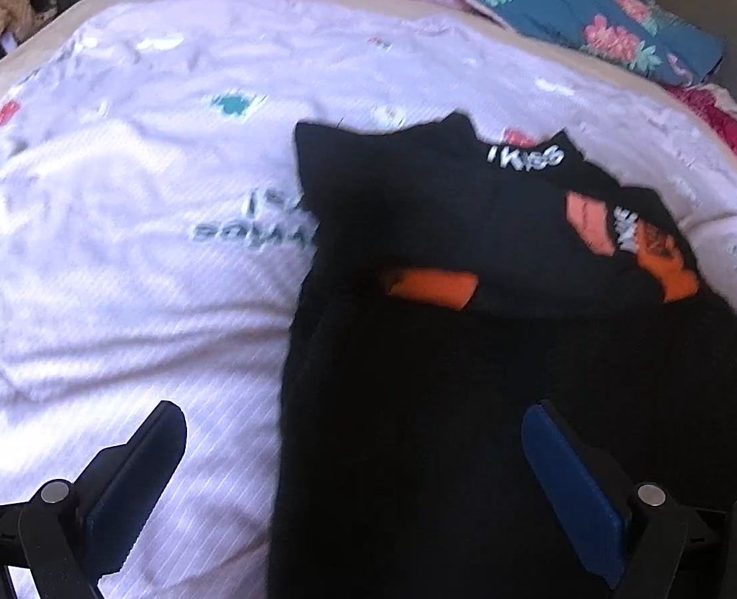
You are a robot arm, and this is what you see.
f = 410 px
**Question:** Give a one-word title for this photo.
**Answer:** Laundry

**Question:** How much greater is the camera distance to the point at [175, 98] than to the point at [269, 308]? No need to be exact.
**Answer:** approx. 114 mm

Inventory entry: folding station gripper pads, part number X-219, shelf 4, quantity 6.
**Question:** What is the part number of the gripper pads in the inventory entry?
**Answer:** X-219

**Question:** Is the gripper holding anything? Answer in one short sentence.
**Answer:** No, its jaws are open and nothing is held between them.

**Question:** Of the two, the point at pixel [430, 285] and the point at [55, 109], which one is farther back?
**Answer:** the point at [55, 109]

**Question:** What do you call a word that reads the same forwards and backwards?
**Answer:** A palindrome

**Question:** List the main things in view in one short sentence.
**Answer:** There is a black garment with orange patches, a pale printed bed cover, a blue floral cloth, some red fabric and two gripper fingers.

